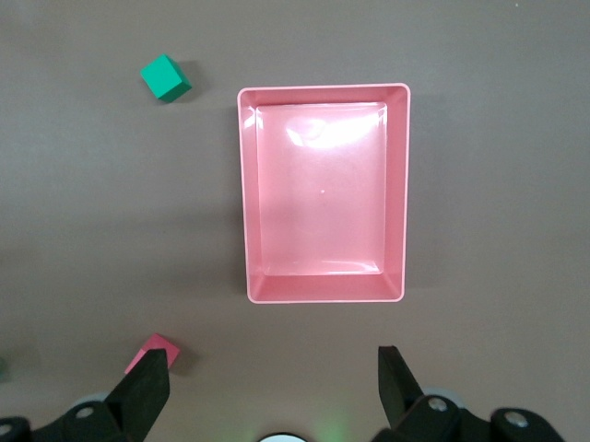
### Quick one: depth of the pink bin located at 397,192? A rough figure will do. Reply in plain English.
Relative to the camera, the pink bin located at 397,192 sits at a depth of 54 centimeters.

### Quick one: depth of pixel 420,244? A rough figure will do. Reply in plain English.
Relative to the camera, pixel 420,244 sits at a depth of 63 centimeters.

### Quick one: depth of pixel 288,126? A rough figure will do. Reply in plain English.
Relative to the camera, pixel 288,126 sits at a depth of 60 centimeters.

### Quick one: depth of pixel 221,41? A rough figure will do. Reply in plain English.
Relative to the camera, pixel 221,41 sits at a depth of 58 centimeters.

### Quick one: depth of pixel 298,412? A rough figure will do. Reply in plain English.
Relative to the camera, pixel 298,412 sits at a depth of 70 centimeters.

### Quick one: depth of pixel 557,323? A rough figure will do. Reply in plain English.
Relative to the camera, pixel 557,323 sits at a depth of 65 centimeters.

### what is distance of pixel 136,169 to the camera
A rough figure will do. Reply in plain English.
The camera depth at pixel 136,169 is 62 centimeters.

### distance camera pixel 216,311
A rough figure will do. Reply in plain English.
Measured from the camera, pixel 216,311 is 67 centimeters away.

